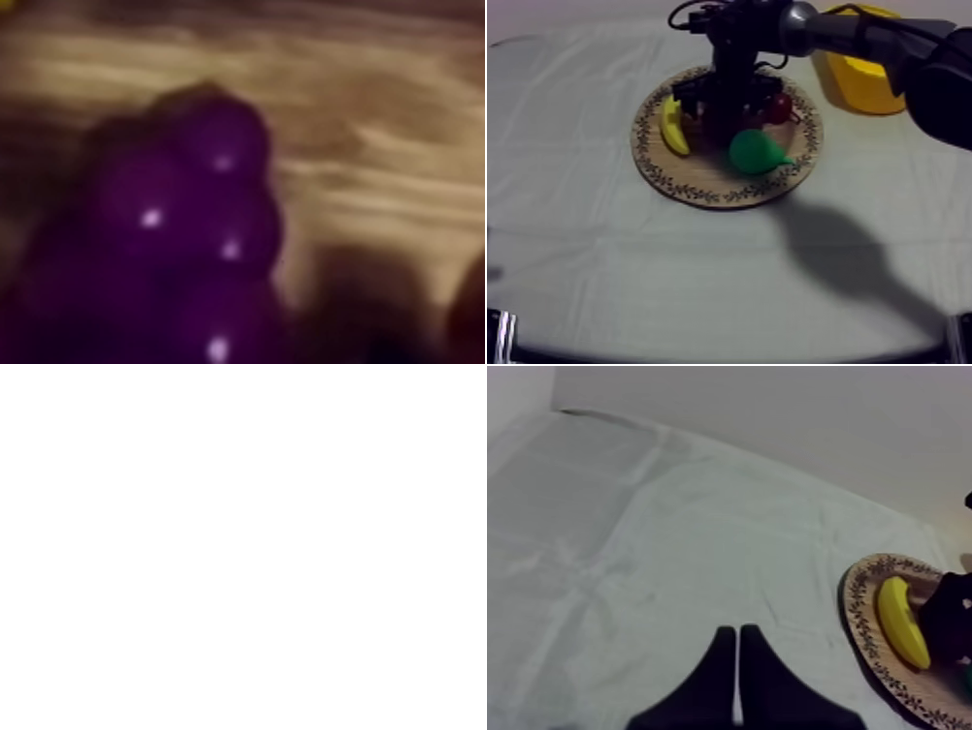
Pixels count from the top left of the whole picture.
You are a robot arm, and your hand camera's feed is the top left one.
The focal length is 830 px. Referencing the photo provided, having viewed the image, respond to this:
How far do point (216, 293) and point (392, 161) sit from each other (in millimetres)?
51

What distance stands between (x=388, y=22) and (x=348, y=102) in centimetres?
1.6

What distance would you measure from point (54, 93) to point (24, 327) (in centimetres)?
4.9

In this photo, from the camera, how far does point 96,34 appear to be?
5.62 inches

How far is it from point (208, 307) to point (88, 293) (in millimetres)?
17

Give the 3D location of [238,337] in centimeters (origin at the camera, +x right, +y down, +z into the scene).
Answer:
(0.0, 2.1, 11.2)

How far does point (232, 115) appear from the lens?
12.4 cm

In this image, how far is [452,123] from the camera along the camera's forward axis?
0.149m

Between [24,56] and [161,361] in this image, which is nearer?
[161,361]

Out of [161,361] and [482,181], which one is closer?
[161,361]

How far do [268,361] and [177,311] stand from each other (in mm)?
15

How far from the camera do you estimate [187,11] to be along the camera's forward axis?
0.144m

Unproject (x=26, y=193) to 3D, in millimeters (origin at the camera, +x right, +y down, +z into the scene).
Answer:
(-39, 2, 144)

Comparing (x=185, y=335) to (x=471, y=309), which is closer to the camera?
(x=185, y=335)

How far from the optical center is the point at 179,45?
0.473 feet

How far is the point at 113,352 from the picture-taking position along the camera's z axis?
0.352ft

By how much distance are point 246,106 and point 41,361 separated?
4.9cm

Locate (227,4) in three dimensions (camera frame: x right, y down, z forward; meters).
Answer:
(-0.002, -0.031, 0.144)

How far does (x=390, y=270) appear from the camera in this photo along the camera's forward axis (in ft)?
0.496

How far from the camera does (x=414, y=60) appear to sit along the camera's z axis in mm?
147

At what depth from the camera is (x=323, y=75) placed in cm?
14.7
